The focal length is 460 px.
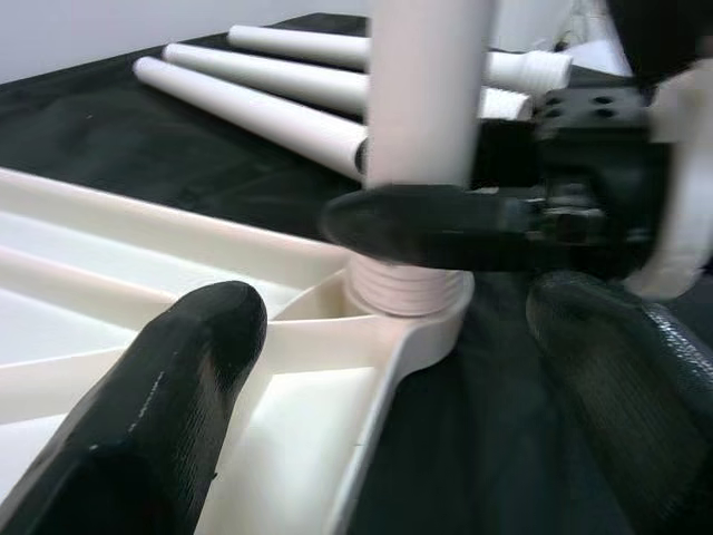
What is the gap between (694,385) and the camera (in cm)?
6.1

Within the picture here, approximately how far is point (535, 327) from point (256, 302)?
6.1 centimetres

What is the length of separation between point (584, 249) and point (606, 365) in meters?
0.052

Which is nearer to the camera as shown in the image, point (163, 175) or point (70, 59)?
point (163, 175)

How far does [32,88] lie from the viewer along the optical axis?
429 mm

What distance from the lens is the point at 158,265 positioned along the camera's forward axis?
0.226 m

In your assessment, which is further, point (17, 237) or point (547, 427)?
point (17, 237)

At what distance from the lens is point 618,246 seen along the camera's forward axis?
11.7 cm

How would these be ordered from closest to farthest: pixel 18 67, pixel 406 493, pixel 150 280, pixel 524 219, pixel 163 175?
pixel 524 219
pixel 406 493
pixel 150 280
pixel 163 175
pixel 18 67

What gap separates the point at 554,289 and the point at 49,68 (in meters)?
0.560

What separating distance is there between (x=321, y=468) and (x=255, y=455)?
24mm

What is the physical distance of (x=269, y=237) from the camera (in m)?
0.214

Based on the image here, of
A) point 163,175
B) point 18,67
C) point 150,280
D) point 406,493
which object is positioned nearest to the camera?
point 406,493

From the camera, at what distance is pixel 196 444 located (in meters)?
0.067

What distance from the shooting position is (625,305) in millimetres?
75

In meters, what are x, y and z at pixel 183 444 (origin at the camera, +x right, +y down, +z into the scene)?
(-0.025, 0.025, 0.063)

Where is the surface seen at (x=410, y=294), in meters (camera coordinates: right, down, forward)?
(0.018, 0.011, 0.172)

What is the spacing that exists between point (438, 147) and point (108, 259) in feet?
0.580

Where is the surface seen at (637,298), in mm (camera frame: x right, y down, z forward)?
(48, 6, 78)

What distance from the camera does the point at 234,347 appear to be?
8.3cm

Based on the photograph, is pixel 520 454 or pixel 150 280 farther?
pixel 150 280

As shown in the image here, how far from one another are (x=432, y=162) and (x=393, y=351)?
0.072m

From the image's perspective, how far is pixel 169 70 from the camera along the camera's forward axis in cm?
42.6
